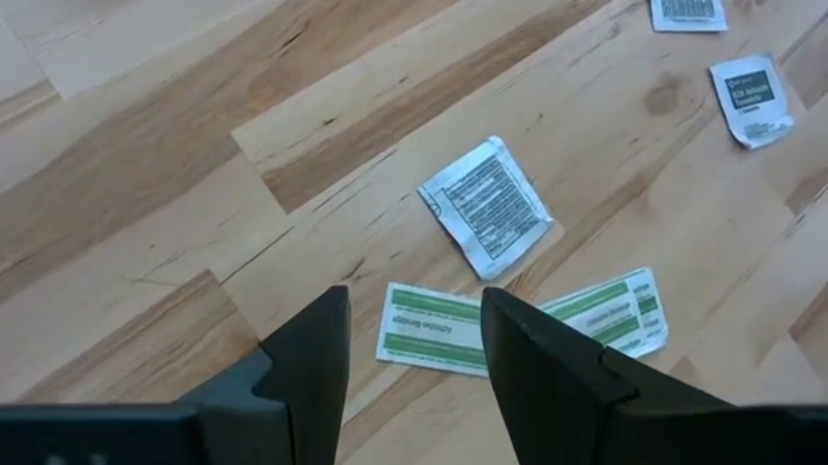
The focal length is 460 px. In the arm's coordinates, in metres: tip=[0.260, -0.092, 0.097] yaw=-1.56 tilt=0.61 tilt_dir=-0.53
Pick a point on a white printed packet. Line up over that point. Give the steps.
White printed packet: at (746, 78)
Where the gripper would land: (327, 308)
Gap right in the picture ≈ 0.264 m
Gap up in the picture ≈ 0.144 m
Picture right, in the arm's axes = (cos(yaw), sin(yaw)) = (cos(-1.56), sin(-1.56)) = (0.011, -1.000)
Picture up, in the arm's axes = (-sin(yaw), cos(yaw)) = (1.000, 0.011)
Move = gap right × picture right + gap up × picture up = 0.264 × (0.011, -1.000) + 0.144 × (1.000, 0.011) = (0.147, -0.262) m
New position = tip + move = (0.260, -0.092) + (0.147, -0.262) = (0.407, -0.354) m
Length of the move = √(0.147² + (-0.262)²) = 0.300 m
Already lined up (within 0.02 m)? 0.300 ≥ 0.02, so no
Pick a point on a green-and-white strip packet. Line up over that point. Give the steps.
Green-and-white strip packet: at (430, 339)
Where the gripper would land: (327, 308)
Gap right in the picture ≈ 0.048 m
Gap up in the picture ≈ -0.014 m
Picture right, in the arm's axes = (cos(yaw), sin(yaw)) = (cos(-1.56), sin(-1.56)) = (0.011, -1.000)
Picture up, in the arm's axes = (-sin(yaw), cos(yaw)) = (1.000, 0.011)
Move = gap right × picture right + gap up × picture up = 0.048 × (0.011, -1.000) + (-0.014) × (1.000, 0.011) = (-0.013, -0.048) m
New position = tip + move = (0.260, -0.092) + (-0.013, -0.048) = (0.247, -0.140) m
Length of the move = √((-0.013)² + (-0.048)²) = 0.050 m
Already lined up (within 0.02 m)? 0.050 ≥ 0.02, so no
